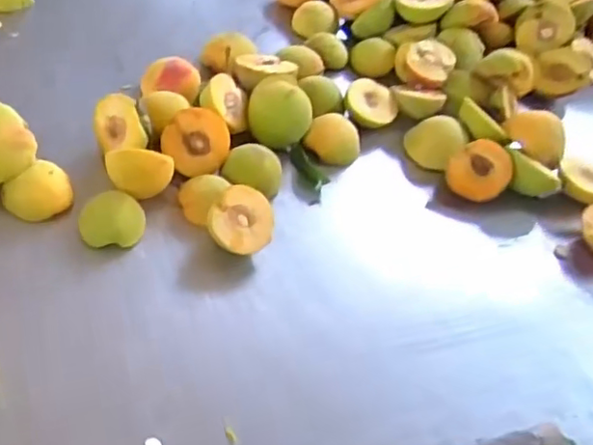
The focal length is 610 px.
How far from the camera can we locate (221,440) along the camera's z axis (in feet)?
1.377

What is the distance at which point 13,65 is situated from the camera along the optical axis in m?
0.667

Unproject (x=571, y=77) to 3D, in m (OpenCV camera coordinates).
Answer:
(0.294, -0.158, 0.754)

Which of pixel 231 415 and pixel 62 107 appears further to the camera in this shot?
pixel 62 107

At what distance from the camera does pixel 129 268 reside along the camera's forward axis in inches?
19.64

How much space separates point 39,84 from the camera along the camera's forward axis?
651 millimetres

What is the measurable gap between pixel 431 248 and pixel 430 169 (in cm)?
9.5

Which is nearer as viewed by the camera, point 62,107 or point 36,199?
point 36,199

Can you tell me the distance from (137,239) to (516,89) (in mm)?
455

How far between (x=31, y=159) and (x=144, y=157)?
0.102 m

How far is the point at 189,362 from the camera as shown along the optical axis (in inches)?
17.92

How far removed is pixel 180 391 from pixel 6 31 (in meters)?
0.509

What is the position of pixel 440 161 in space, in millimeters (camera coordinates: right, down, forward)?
(136, -59, 647)

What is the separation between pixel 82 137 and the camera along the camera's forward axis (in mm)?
605

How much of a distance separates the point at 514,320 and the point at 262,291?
8.56 inches

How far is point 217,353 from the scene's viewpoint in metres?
0.470

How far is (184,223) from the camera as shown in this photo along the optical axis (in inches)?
21.51

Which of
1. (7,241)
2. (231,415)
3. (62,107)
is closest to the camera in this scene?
(231,415)

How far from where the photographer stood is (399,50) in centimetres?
74.3

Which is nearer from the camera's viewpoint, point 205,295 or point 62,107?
point 205,295

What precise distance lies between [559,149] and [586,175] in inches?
1.38

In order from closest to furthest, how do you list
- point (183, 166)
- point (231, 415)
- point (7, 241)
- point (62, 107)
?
1. point (231, 415)
2. point (7, 241)
3. point (183, 166)
4. point (62, 107)

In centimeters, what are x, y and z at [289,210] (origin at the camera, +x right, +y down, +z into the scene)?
(-1.0, -1.0, 58.3)
